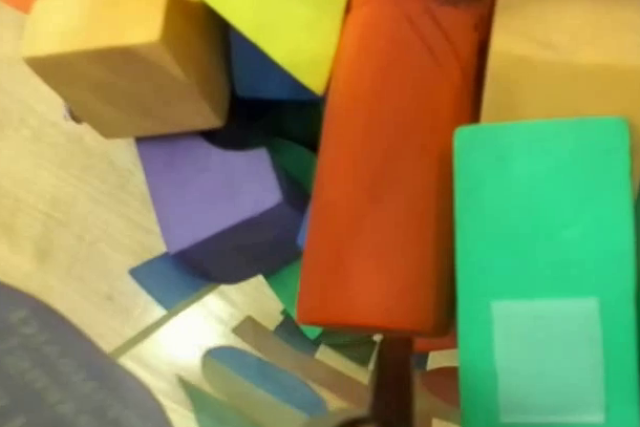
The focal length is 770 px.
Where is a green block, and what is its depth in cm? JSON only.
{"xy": [546, 280], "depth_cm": 15.8}
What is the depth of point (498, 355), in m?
0.160
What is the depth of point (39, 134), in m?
0.373
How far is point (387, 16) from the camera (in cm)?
17.5
